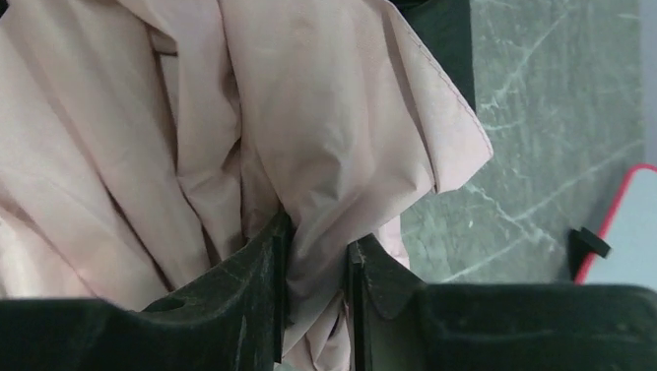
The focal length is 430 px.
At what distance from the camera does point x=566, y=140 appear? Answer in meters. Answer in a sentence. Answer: Point x=566, y=140 has a depth from the camera of 0.378 meters.
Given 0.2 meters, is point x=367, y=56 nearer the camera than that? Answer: yes
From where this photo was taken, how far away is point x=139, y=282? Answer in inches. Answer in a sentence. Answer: Relative to the camera, point x=139, y=282 sits at a depth of 5.2 inches.
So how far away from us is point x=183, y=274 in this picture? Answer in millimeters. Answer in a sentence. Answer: The camera sees point x=183, y=274 at a depth of 137 millimeters.
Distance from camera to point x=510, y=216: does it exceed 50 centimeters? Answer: no
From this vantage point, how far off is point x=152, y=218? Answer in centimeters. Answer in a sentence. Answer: The distance from the camera to point x=152, y=218 is 12.9 centimeters.
